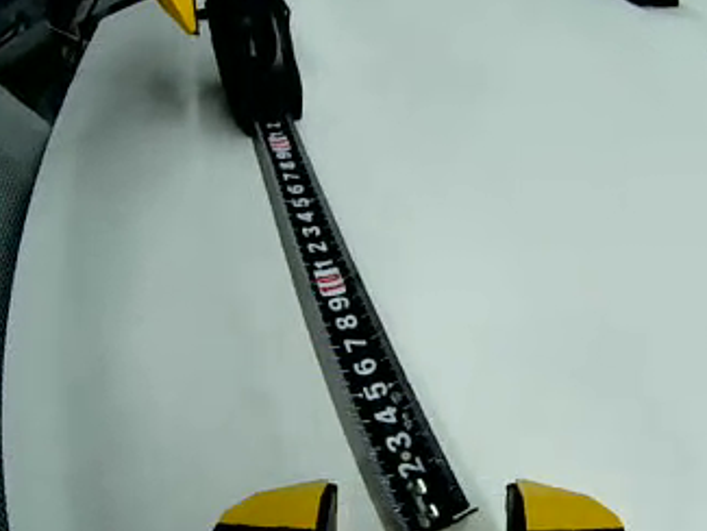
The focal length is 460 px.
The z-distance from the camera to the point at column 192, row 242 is 0.225 metres.
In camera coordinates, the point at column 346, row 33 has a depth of 0.324 metres.
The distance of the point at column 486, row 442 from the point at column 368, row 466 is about 0.042 metres.
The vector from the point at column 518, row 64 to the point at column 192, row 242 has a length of 0.235 metres.
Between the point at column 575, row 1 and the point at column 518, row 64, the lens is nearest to the point at column 518, row 64.
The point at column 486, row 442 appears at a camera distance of 0.150 metres.
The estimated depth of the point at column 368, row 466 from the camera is 0.151 metres.
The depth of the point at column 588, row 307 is 0.173 metres.
